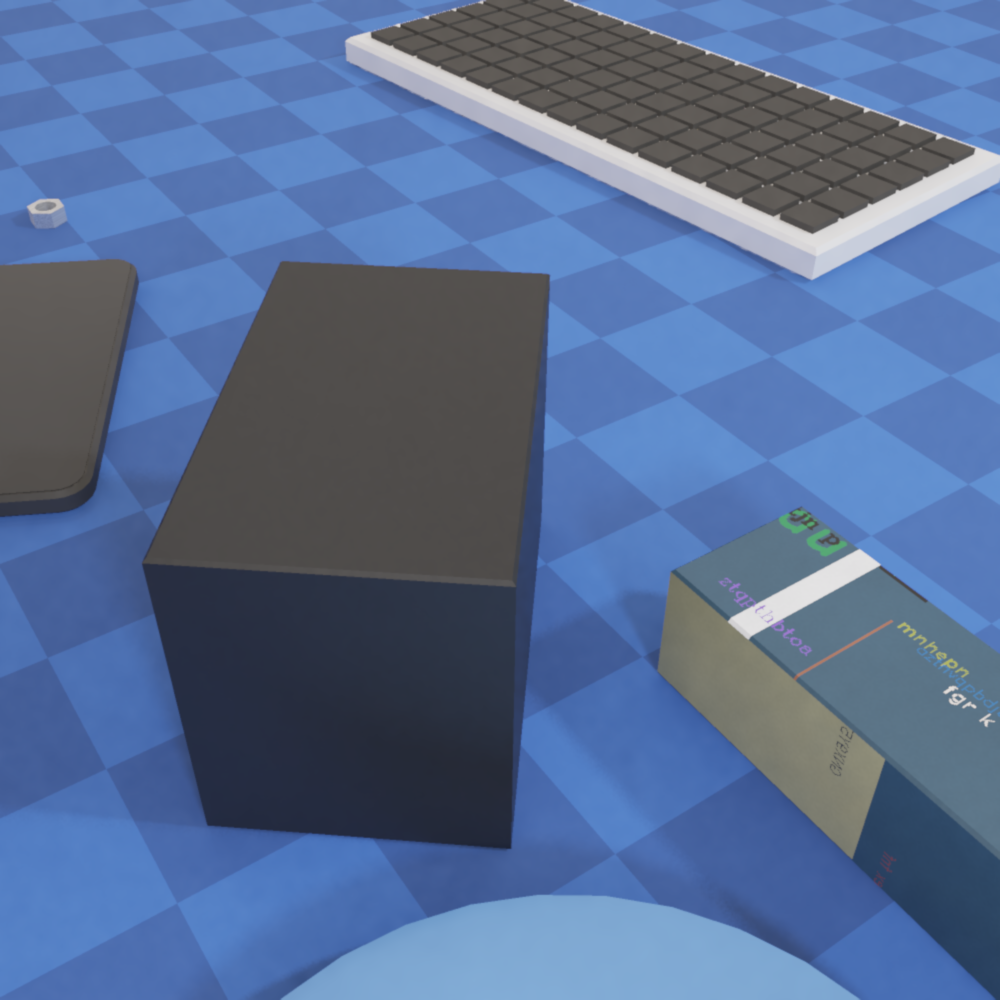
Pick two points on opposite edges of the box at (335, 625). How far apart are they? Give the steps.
Physical size ≈ 13.7 cm
Edges: (319, 833), (363, 265)
Size in pixels = √((363 − 319)² + (833 − 265)²) = 570 px
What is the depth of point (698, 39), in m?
0.666
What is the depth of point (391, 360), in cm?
27.2
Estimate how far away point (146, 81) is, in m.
0.615
